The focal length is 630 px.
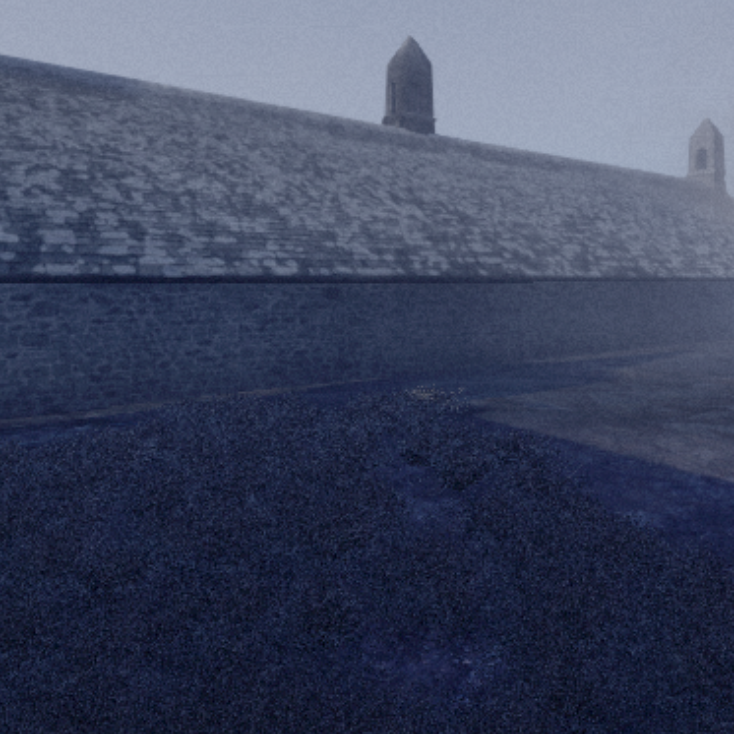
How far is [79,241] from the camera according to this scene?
14.6 m

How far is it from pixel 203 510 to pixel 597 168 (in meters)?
30.5

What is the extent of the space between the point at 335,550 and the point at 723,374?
15654 millimetres

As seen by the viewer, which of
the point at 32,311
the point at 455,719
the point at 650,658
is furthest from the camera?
the point at 32,311

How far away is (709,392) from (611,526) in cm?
1073

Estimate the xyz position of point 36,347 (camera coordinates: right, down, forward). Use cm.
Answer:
(-670, -53, 1398)

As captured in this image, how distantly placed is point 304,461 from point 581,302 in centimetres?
1654

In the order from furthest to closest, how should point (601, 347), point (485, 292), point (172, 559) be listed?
point (601, 347)
point (485, 292)
point (172, 559)

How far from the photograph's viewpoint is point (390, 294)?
1818 cm

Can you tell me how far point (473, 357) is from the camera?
20.0m

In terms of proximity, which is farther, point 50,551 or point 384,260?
point 384,260

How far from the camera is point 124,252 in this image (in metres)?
14.9

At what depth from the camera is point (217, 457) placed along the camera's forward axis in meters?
9.02

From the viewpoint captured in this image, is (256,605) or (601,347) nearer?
(256,605)

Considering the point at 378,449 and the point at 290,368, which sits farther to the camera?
the point at 290,368

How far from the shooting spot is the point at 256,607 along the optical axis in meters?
5.01

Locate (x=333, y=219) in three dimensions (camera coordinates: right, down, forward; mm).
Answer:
(-952, -4503, 18764)

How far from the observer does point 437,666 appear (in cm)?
478

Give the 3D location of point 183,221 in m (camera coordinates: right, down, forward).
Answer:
(-4.56, -3.78, 16.31)

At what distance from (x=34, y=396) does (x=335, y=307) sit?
23.3ft

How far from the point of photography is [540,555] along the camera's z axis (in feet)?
18.0

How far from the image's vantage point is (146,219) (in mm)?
15865

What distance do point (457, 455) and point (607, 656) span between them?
15.3ft
